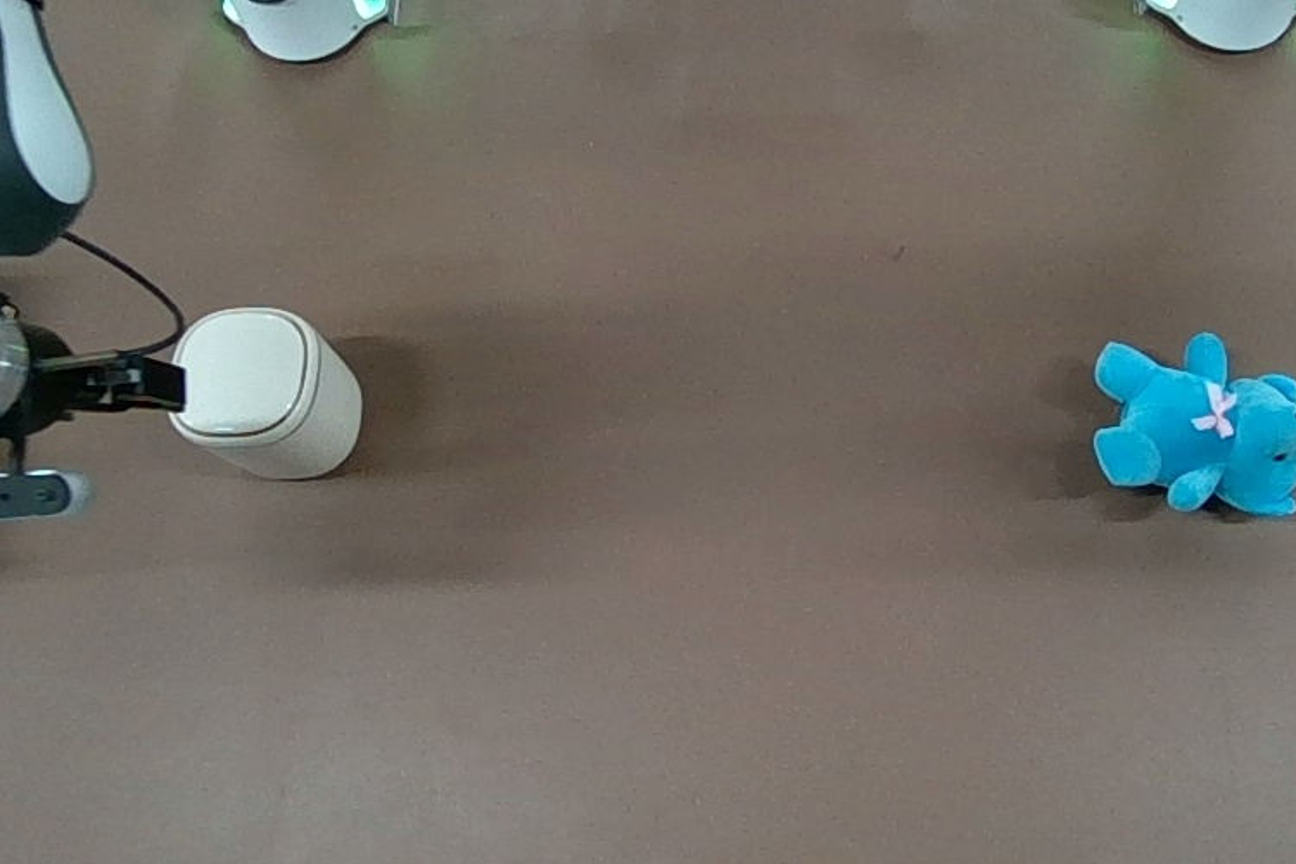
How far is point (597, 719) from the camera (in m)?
1.04
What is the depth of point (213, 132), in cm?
126.1
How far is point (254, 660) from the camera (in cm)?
105.7
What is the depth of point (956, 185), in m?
1.22
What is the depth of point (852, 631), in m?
1.06
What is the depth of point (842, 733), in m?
1.02
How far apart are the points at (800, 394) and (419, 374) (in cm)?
38.9
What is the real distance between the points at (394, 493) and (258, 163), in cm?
42.2
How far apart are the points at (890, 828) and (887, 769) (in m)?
0.05
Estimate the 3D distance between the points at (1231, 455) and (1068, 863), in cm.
38.7
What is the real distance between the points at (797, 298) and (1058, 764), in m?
0.51
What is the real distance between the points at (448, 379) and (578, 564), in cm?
24.0
